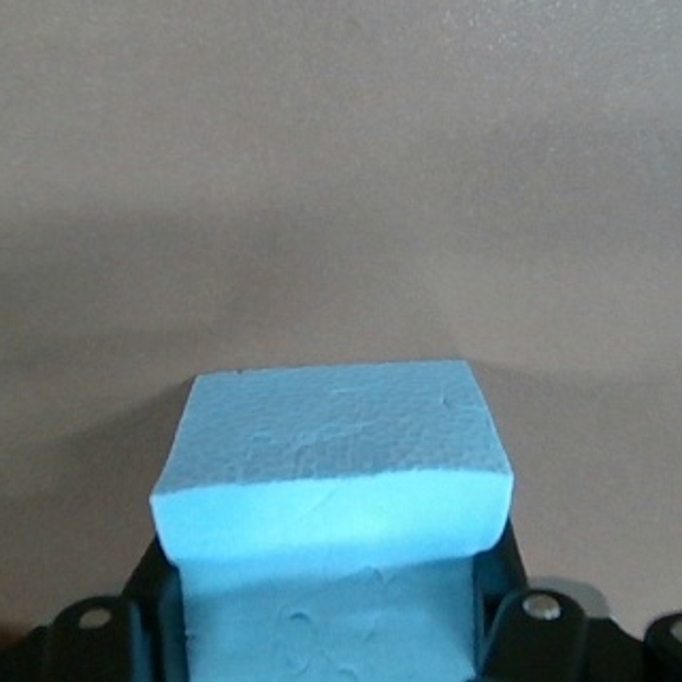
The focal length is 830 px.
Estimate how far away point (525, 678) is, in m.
0.097
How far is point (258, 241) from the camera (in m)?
0.180
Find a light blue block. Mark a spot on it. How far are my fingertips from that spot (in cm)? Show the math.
Where the fingertips would meet: pixel (338, 535), depth ≈ 16.4 cm
Light blue block: pixel (329, 499), depth ≈ 12.5 cm
Ahead = object depth − fingertip depth = 12.5 − 16.4 = -3.9 cm
Right of the fingertips ≈ 0.1 cm
Down from the fingertips ≈ -2.0 cm
Distance = √(ahead² + right² + down²) = √((-3.9)² + 0.1² + (-2.0)²) = 4.4 cm
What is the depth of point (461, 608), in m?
0.129
